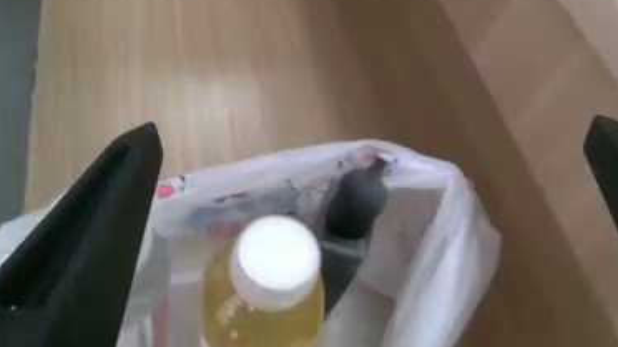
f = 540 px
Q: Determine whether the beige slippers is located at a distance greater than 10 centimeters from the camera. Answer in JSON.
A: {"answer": null}
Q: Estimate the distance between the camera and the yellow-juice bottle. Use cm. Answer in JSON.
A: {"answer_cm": 25.2}
